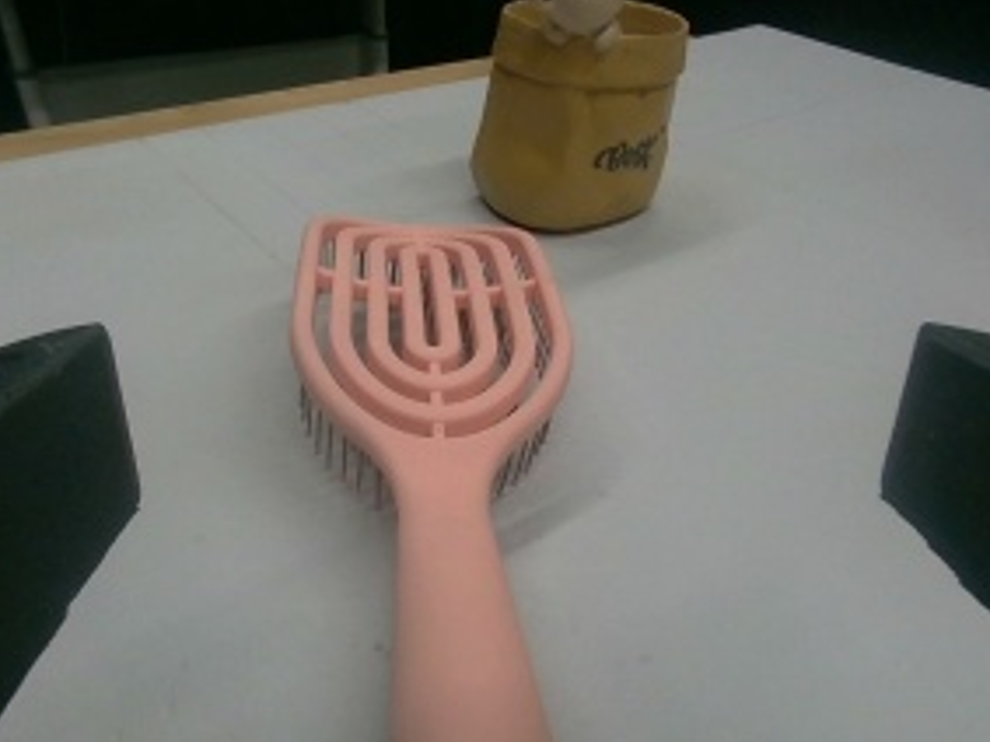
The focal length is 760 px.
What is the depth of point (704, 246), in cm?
31.9
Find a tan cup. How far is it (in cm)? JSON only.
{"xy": [578, 110], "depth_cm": 28.9}
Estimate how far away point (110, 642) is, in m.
0.16
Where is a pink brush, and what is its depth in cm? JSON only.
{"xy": [428, 313], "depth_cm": 21.4}
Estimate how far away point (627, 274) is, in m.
0.30
